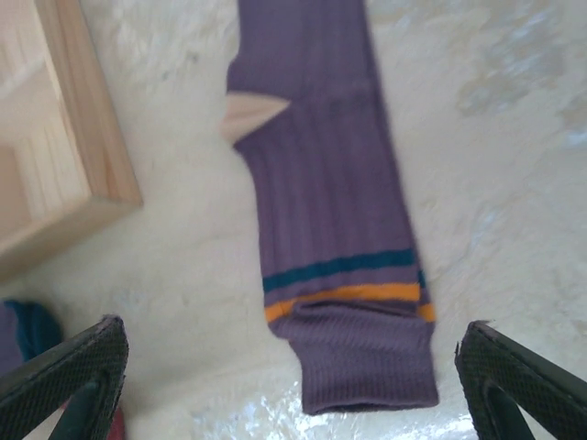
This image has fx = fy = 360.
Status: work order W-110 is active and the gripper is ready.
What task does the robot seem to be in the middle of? It seems to be folding or rolling up a sock.
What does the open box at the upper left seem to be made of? Pale, unpainted wood
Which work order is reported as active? The active work order is W-110.
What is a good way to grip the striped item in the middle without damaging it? Pinch the soft knit gently by its edge and avoid snagging or overstretching it.
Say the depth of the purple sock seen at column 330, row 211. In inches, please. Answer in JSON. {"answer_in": 8.6}
